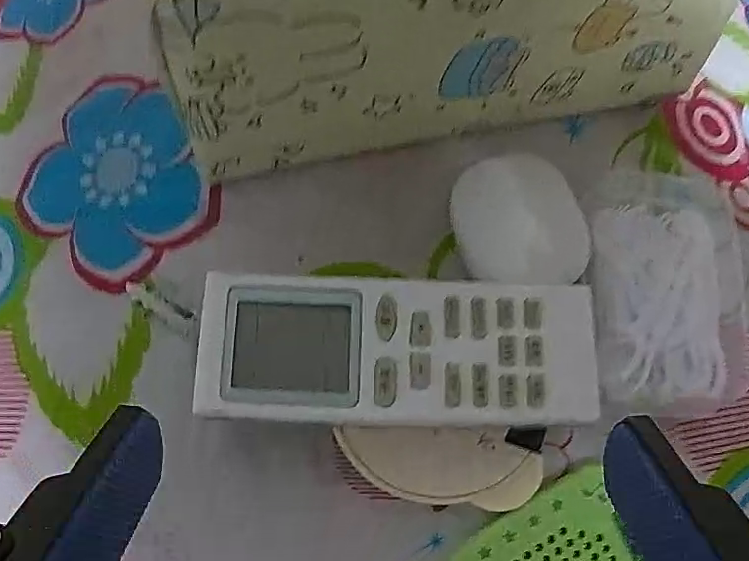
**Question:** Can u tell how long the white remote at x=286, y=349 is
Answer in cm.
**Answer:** Around 12.0 cm.

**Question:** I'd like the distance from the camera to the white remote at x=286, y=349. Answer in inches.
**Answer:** Around 6.9 in.

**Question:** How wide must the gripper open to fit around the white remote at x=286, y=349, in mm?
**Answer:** Around 43 mm.

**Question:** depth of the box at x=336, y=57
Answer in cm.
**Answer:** Around 16.8 cm.

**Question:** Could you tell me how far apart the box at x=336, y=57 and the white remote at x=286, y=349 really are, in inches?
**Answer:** Around 3.4 in.

